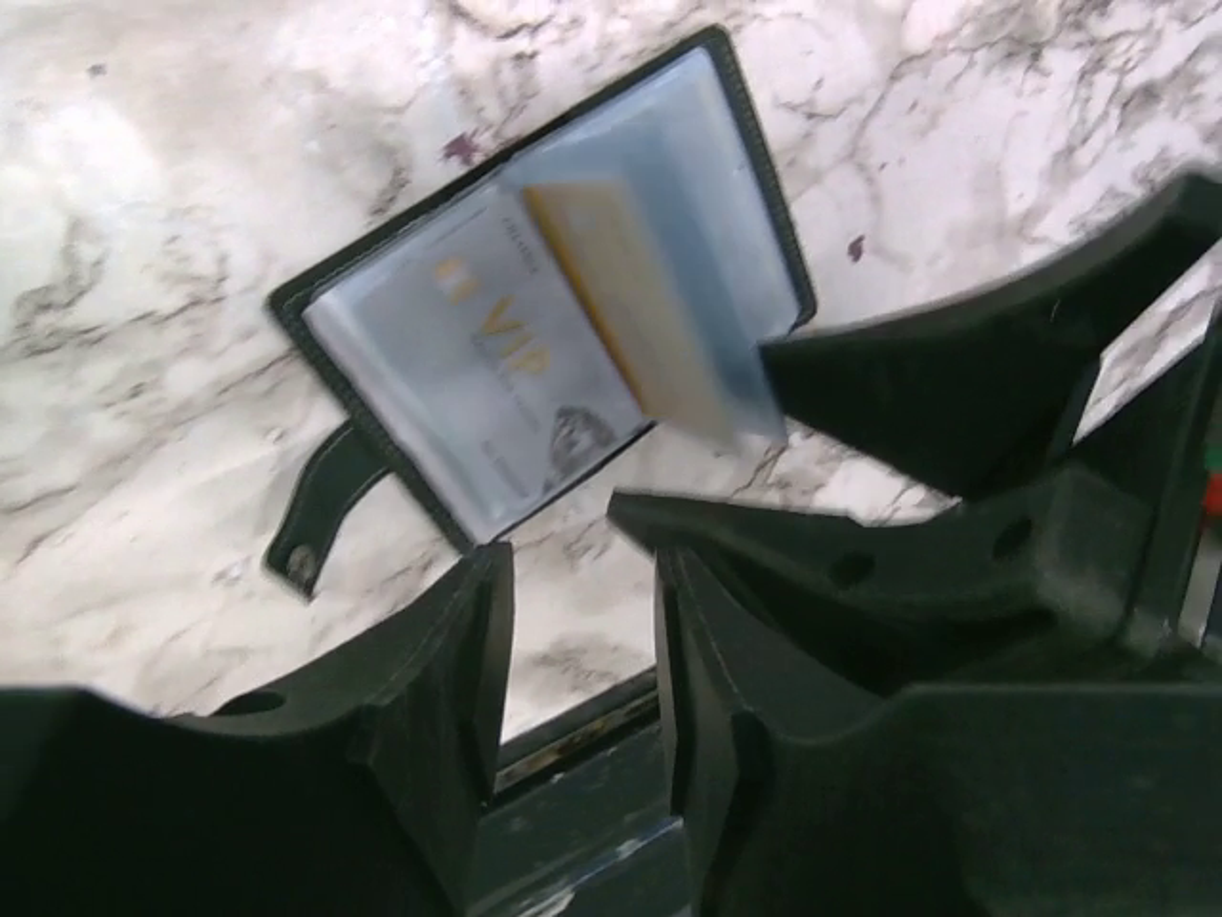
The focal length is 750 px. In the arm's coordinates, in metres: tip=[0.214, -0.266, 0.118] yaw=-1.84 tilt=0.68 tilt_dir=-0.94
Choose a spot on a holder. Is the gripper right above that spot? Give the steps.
Holder: pixel (554, 325)
Where the gripper would land: (455, 430)
Offset right in the picture ≈ 0.032 m
Offset up in the picture ≈ 0.030 m
Picture right, in the arm's axes = (cos(yaw), sin(yaw)) = (cos(-1.84), sin(-1.84)) = (-0.266, -0.964)
Picture up, in the arm's axes = (-sin(yaw), cos(yaw)) = (0.964, -0.266)
Move = offset right · picture right + offset up · picture up = 0.032 · (-0.266, -0.964) + 0.030 · (0.964, -0.266) = (0.020, -0.039) m
Goal = tip + move = (0.214, -0.266) + (0.020, -0.039) = (0.234, -0.305) m
Distance to move = √(0.020² + (-0.039)²) = 0.044 m
Lined up (within 0.02 m)? 0.044 ≥ 0.02, so no
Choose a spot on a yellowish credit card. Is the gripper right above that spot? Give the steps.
Yellowish credit card: pixel (632, 308)
Where the gripper would land: (455, 430)
Offset right in the picture ≈ 0.049 m
Offset up in the picture ≈ 0.036 m
Picture right, in the arm's axes = (cos(yaw), sin(yaw)) = (cos(-1.84), sin(-1.84)) = (-0.266, -0.964)
Picture up, in the arm's axes = (-sin(yaw), cos(yaw)) = (0.964, -0.266)
Move = offset right · picture right + offset up · picture up = 0.049 · (-0.266, -0.964) + 0.036 · (0.964, -0.266) = (0.022, -0.057) m
Goal = tip + move = (0.214, -0.266) + (0.022, -0.057) = (0.236, -0.323) m
Distance to move = √(0.022² + (-0.057)²) = 0.061 m
Lined up (within 0.02 m)? 0.061 ≥ 0.02, so no
